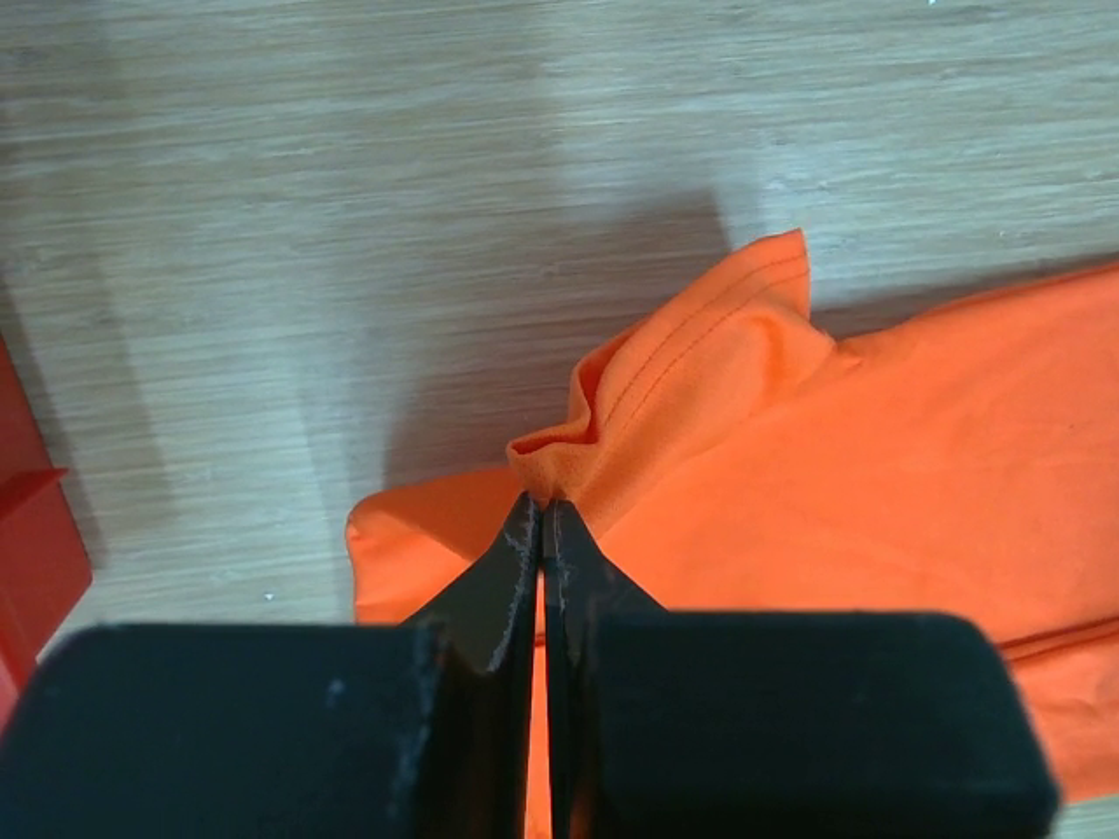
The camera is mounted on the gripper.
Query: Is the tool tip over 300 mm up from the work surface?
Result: nope
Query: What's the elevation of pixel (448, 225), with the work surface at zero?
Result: ~0 mm
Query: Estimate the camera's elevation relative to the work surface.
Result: ~258 mm
